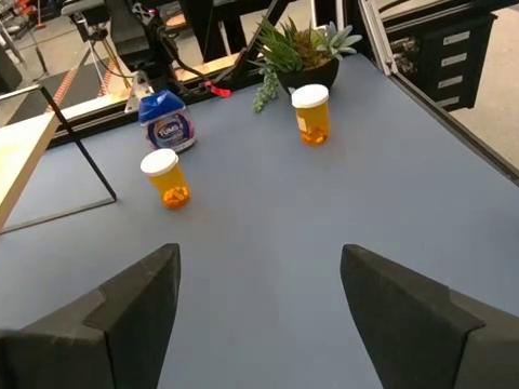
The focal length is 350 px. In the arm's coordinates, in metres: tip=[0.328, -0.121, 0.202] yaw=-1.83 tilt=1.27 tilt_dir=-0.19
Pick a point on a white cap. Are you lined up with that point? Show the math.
White cap: at (309, 96)
Spot straight below the gripper: below the image
Error right in the image ≈ 0.066 m
Error up in the image ≈ 0.348 m
Image right, in the arm's axes = (cos(yaw), sin(yaw)) = (cos(-1.83), sin(-1.83)) = (-0.256, -0.967)
Image up, in the arm's axes = (-sin(yaw), cos(yaw)) = (0.967, -0.256)
Move = error right · image right + error up · image up = 0.066 · (-0.256, -0.967) + 0.348 · (0.967, -0.256) = (0.320, -0.153) m
Target = tip + move = (0.328, -0.121) + (0.320, -0.153) = (0.648, -0.274) m
Distance to move = √(0.320² + (-0.153)²) = 0.355 m
Lined up (within 0.02 m)? 0.355 ≥ 0.02, so no
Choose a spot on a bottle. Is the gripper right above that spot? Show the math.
Bottle: at (163, 118)
Spot straight below the gripper: below the image
Error right in the image ≈ -0.136 m
Error up in the image ≈ 0.393 m
Image right, in the arm's axes = (cos(yaw), sin(yaw)) = (cos(-1.83), sin(-1.83)) = (-0.256, -0.967)
Image up, in the arm's axes = (-sin(yaw), cos(yaw)) = (0.967, -0.256)
Move = error right · image right + error up · image up = -0.136 · (-0.256, -0.967) + 0.393 · (0.967, -0.256) = (0.415, 0.031) m
Target = tip + move = (0.328, -0.121) + (0.415, 0.031) = (0.743, -0.090) m
Distance to move = √(0.415² + 0.031²) = 0.416 m
Lined up (within 0.02 m)? 0.416 ≥ 0.02, so no
